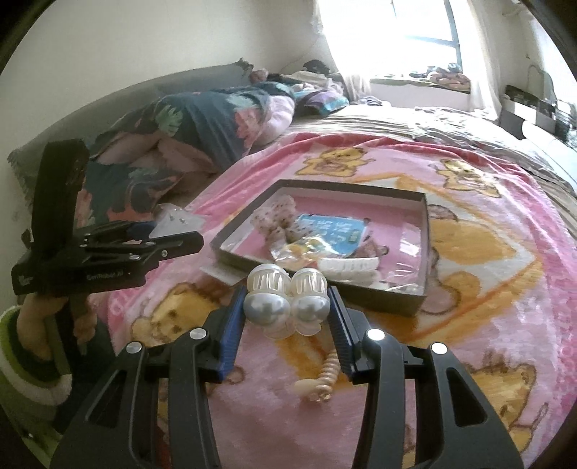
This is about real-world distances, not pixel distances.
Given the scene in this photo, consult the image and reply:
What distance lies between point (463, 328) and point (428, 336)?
1.97 inches

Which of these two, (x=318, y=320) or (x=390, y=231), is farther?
(x=390, y=231)

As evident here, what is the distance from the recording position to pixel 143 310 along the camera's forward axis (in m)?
0.29

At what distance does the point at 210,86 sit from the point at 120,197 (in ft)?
4.97

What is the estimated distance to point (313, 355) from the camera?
20.2 cm

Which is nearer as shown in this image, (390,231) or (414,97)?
(390,231)

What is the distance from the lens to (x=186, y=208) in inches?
21.09

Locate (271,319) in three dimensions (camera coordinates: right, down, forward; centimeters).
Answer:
(-0.7, 3.8, 9.8)

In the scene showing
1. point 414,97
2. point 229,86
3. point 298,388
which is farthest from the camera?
point 414,97

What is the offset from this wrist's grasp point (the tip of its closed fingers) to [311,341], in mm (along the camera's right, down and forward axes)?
(25, 74, 88)

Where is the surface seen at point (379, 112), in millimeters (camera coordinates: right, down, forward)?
(592, -790, 1155)

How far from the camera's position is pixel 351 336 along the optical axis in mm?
75

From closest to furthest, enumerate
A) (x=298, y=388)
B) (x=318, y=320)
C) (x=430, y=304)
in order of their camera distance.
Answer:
(x=318, y=320) → (x=298, y=388) → (x=430, y=304)

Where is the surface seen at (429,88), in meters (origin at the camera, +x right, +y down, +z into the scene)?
(1.699, -1.761, 1.766)

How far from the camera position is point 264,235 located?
13.72 inches

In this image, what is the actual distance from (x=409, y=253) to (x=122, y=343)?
46.4 centimetres

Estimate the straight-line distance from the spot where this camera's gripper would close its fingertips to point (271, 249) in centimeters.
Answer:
19.3

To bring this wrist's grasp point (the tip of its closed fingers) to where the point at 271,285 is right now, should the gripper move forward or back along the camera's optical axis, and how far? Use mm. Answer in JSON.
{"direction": "back", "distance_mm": 23}

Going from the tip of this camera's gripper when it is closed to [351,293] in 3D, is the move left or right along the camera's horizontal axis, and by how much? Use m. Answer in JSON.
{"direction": "right", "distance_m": 0.070}

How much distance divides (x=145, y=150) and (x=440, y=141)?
1.03m

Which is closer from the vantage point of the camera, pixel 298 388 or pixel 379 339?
pixel 379 339

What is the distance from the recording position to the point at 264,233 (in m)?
0.35

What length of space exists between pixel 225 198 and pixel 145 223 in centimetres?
35.3

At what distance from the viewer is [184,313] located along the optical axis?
0.891 feet

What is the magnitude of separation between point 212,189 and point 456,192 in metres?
0.62

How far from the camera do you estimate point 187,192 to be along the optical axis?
0.68 meters

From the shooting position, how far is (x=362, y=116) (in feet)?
3.63
